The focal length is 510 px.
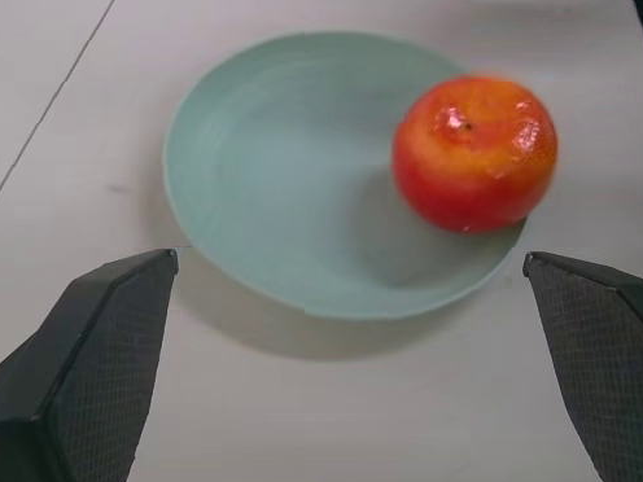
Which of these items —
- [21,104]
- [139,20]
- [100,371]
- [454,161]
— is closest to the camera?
[100,371]

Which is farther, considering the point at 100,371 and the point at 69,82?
the point at 69,82

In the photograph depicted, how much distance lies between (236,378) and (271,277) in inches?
1.83

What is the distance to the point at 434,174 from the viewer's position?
8.60 inches

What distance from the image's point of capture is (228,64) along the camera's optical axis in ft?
0.986

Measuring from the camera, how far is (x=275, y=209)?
0.259 metres

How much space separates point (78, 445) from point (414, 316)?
0.190 metres

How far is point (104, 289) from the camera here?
0.242ft

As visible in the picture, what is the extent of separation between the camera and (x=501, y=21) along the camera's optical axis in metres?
0.365

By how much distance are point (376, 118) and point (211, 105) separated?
9.5cm

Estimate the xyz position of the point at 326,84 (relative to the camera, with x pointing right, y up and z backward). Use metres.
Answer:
(0.003, 0.095, -0.308)

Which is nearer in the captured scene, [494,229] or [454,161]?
[454,161]

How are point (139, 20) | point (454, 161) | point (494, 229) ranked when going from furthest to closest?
point (139, 20), point (494, 229), point (454, 161)

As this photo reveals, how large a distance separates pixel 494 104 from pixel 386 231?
0.078 metres

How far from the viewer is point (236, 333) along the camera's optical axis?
22.7 cm

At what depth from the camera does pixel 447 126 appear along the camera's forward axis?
220 millimetres

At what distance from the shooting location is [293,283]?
0.233 meters

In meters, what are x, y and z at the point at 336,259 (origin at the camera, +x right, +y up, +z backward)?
(0.007, -0.009, -0.247)

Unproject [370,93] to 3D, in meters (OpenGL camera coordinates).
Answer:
(0.029, 0.089, -0.307)

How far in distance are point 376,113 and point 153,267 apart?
233mm

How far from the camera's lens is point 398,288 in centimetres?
24.1

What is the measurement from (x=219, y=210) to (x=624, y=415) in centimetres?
20.5

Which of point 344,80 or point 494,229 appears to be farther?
point 344,80
